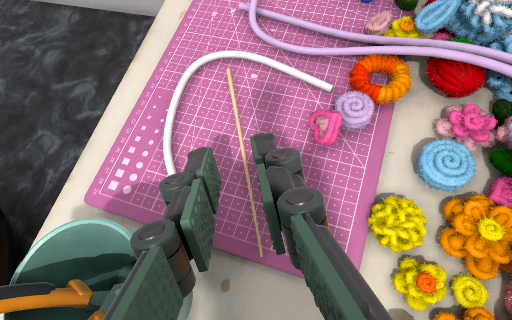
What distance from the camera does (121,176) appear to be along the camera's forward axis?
0.276 m

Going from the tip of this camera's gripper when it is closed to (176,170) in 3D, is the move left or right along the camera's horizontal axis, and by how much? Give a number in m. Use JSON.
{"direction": "left", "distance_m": 0.054}

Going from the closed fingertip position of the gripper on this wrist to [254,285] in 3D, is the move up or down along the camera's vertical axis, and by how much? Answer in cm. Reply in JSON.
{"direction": "down", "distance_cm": 7.9}

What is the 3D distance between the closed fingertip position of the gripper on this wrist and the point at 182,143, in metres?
0.125

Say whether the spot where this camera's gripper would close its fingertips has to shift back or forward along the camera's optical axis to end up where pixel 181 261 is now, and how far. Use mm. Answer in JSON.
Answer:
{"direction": "back", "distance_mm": 55}

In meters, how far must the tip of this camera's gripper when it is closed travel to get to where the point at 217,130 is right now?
0.120

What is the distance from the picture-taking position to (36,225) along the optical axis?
714 millimetres

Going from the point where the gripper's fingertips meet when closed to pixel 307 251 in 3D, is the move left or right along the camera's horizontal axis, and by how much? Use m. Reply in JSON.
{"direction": "right", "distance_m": 0.024}

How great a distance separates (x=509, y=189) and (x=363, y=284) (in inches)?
8.06

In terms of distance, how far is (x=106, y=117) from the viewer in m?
0.307

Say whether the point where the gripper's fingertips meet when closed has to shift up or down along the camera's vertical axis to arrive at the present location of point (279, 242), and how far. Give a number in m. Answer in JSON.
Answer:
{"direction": "down", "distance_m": 0.022}

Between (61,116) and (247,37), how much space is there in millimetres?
696

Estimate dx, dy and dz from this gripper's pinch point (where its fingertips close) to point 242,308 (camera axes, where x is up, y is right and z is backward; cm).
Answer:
(-9.2, 0.1, -5.6)

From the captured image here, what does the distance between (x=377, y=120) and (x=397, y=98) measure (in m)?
0.023

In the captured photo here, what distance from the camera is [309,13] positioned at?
32.5cm

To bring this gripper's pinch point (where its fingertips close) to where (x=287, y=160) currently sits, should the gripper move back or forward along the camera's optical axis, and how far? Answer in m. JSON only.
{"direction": "back", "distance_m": 0.028}

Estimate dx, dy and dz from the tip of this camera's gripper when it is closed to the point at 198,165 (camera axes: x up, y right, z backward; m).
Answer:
(0.006, -0.017, 0.010)

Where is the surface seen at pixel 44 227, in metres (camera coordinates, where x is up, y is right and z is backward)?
(-0.054, -0.171, -0.269)

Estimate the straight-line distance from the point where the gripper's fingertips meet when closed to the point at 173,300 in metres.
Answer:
0.074

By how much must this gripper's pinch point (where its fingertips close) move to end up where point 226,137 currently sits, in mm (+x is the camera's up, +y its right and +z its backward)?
(27, -14, -109)
